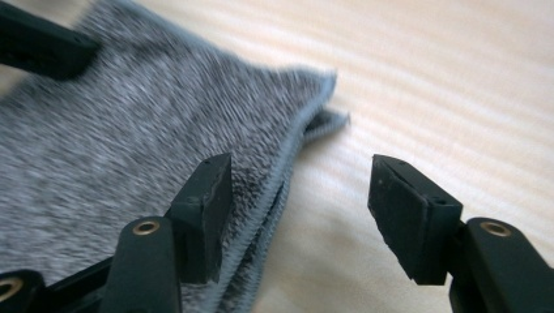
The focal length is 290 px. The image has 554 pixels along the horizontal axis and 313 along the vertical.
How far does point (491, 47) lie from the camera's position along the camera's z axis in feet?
0.534

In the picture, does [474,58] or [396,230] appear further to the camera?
[474,58]

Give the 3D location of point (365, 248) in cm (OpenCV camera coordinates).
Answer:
(3.7, 3.9, 11.8)

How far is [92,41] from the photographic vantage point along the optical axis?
0.134 meters

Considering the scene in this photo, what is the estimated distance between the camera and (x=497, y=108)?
146 millimetres

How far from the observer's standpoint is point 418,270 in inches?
2.83

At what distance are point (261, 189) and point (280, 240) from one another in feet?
0.075

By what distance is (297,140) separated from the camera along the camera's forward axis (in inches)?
4.46

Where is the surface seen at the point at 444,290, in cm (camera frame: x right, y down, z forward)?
(6.6, 5.3, 11.1)

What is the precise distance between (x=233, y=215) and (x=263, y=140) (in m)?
0.032

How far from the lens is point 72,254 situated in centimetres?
9.4

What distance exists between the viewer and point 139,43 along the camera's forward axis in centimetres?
13.7

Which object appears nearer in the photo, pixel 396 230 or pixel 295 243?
pixel 396 230

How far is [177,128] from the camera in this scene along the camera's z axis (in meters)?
0.118

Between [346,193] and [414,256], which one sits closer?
[414,256]

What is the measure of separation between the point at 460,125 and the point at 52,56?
0.192m

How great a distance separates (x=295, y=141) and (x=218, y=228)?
0.162 feet

